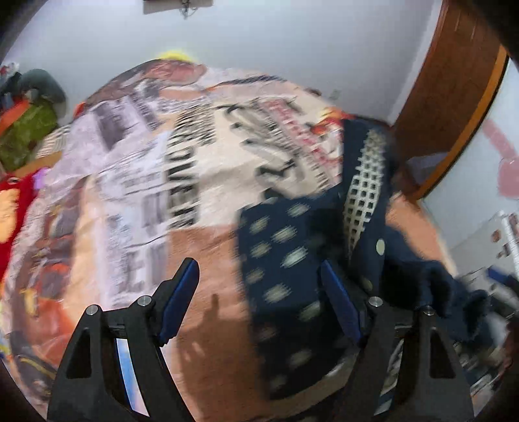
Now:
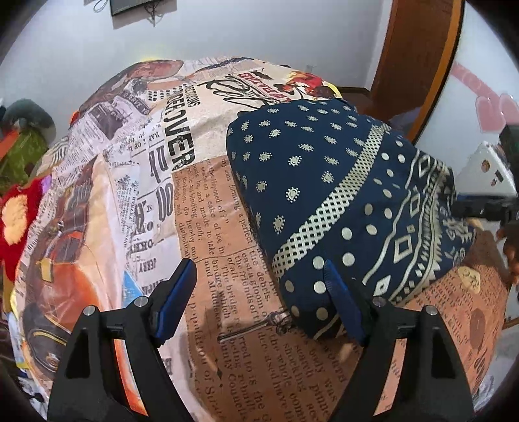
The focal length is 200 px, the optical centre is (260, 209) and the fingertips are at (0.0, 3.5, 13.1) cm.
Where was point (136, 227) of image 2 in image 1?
[125, 280]
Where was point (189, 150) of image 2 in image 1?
[193, 205]
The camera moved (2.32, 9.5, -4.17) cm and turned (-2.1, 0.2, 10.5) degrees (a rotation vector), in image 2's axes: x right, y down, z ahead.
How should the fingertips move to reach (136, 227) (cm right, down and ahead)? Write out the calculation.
In image 1: (125, 280)
Lens distortion: too large to triangulate
Depth ≈ 25.9 cm
Right of the camera ≈ -18.8 cm
Down from the camera ≈ 2.8 cm
From the fingertips = (right, down, depth) - fingertips = (-18.8, 2.8, 25.9) - (0.0, 3.5, 13.1) = (-18.8, -0.7, 12.8) cm
If I closed now, would that point be between the fingertips? no
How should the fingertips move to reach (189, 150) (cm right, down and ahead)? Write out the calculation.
In image 1: (193, 205)
Lens distortion: too large to triangulate
Depth ≈ 29.1 cm
Right of the camera ≈ -11.1 cm
Down from the camera ≈ -9.2 cm
From the fingertips = (right, down, depth) - fingertips = (-11.1, -9.2, 29.1) - (0.0, 3.5, 13.1) = (-11.1, -12.7, 16.0) cm
If I closed now, would that point be between the fingertips? no
